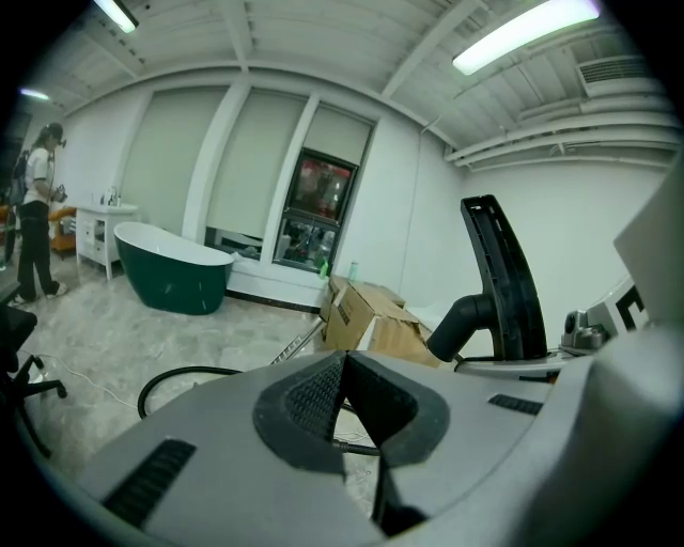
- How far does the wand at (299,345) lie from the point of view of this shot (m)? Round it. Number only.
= 0.39
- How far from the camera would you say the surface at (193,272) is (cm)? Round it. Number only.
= 101
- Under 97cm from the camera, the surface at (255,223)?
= no
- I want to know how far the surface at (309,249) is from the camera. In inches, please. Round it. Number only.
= 80
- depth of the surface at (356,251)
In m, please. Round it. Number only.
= 1.84
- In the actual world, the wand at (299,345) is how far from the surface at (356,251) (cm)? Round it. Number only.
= 153
